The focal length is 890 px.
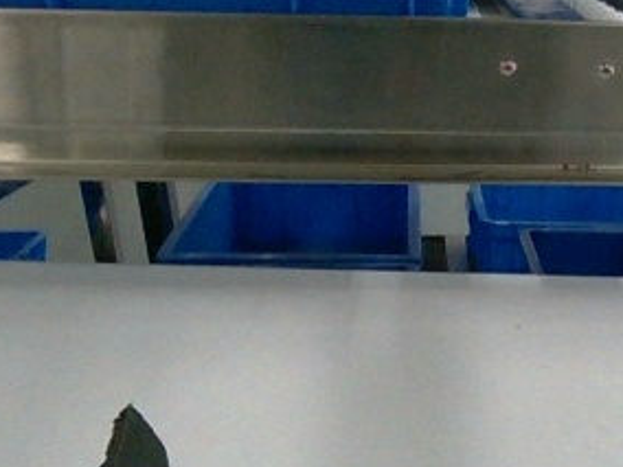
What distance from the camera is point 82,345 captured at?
0.57m

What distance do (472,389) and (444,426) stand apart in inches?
1.40

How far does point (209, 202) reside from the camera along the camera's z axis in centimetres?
141.2

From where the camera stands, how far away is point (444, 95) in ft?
1.70

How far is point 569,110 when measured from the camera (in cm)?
51.8

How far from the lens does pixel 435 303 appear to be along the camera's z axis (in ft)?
1.91

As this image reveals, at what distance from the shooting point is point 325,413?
496 millimetres

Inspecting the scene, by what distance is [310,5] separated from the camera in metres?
0.52

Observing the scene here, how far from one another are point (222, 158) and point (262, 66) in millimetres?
64

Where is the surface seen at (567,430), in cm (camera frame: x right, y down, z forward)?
(13.9, 10.8, 46.9)

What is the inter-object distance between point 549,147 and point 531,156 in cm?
1.2

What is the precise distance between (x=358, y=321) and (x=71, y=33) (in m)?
0.23

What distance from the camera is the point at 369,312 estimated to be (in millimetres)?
577

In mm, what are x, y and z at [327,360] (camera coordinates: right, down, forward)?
(11, 76, 536)

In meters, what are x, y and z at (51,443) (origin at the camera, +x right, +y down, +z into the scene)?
(-0.133, 0.111, 0.492)

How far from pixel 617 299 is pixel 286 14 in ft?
0.92

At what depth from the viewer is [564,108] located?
0.52 meters
